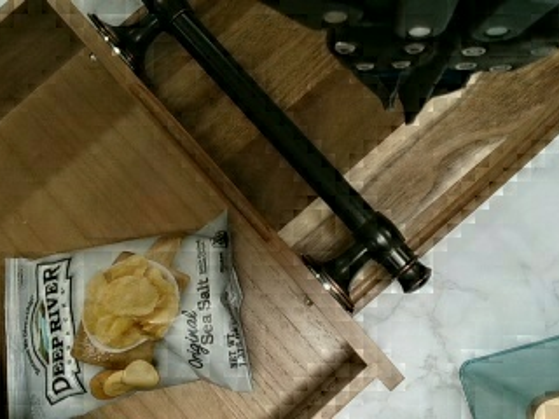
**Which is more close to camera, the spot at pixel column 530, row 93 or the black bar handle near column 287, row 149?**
the black bar handle near column 287, row 149

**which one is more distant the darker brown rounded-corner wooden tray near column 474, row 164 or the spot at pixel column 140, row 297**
the darker brown rounded-corner wooden tray near column 474, row 164

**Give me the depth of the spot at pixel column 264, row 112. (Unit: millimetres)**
377 millimetres

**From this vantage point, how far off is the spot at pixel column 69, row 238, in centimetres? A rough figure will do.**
43 centimetres

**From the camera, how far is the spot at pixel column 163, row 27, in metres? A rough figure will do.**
0.41 metres

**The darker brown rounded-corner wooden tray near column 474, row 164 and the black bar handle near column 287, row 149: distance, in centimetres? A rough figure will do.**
16 centimetres

